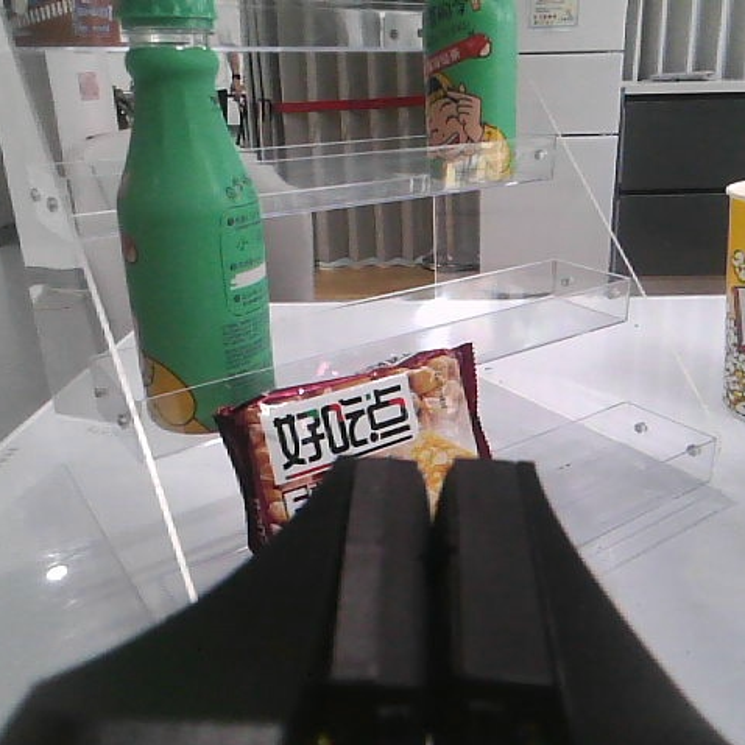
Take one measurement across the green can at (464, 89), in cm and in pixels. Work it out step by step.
Actual span ≈ 6.1 cm
Edge pixels: (427, 89), (515, 89)
Apparent span = 515 - 427 = 88 px
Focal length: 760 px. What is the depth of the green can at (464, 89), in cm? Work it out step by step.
Depth = focal length * actual span / apparent span = 760 * 6.1 / 88 = 52.7 cm
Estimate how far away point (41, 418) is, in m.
0.640
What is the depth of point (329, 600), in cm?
7.9
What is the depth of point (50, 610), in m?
0.413
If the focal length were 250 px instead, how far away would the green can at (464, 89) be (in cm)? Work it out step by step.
Depth = focal length * actual span / apparent span = 250 * 6.1 / 88 = 17.3 cm
